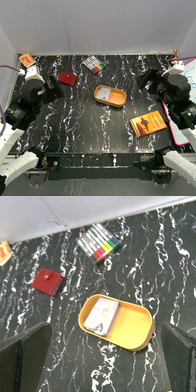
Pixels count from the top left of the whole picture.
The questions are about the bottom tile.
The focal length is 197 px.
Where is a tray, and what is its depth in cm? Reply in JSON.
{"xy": [131, 329], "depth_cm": 48.3}
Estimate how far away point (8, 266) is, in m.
0.80
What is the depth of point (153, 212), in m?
0.61
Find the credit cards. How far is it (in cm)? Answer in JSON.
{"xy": [100, 316], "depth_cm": 50.0}
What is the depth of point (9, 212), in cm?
71.5
